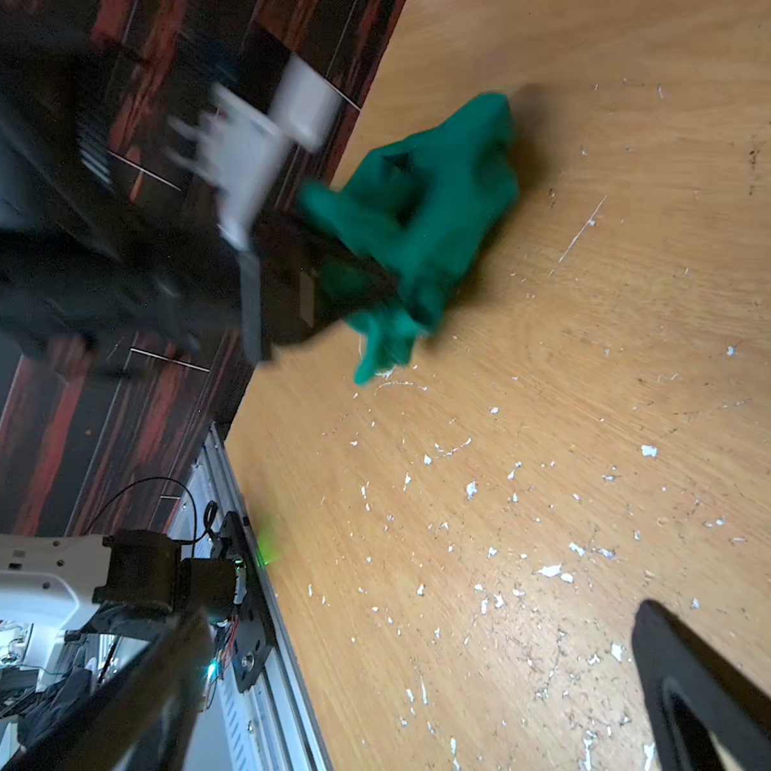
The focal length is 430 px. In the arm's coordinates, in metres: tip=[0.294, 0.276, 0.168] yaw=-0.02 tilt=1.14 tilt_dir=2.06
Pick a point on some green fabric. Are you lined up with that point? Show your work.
Green fabric: at (427, 194)
Spot straight below the gripper: (662, 611)
Error right in the picture ≈ -0.080 m
Error up in the picture ≈ 0.260 m
Picture right, in the arm's axes = (cos(yaw), sin(yaw)) = (cos(-0.02), sin(-0.02)) = (1.000, -0.020)
Picture up, in the arm's axes = (-sin(yaw), cos(yaw)) = (0.020, 1.000)
Move = error right × picture right + error up × picture up = -0.080 × (1.000, -0.020) + 0.260 × (0.020, 1.000) = (-0.075, 0.262) m
Goal = tip + move = (0.294, 0.276) + (-0.075, 0.262) = (0.219, 0.538) m
Length of the move = √((-0.075)² + 0.262²) = 0.273 m
Lined up (within 0.02 m)? 0.273 ≥ 0.02, so no
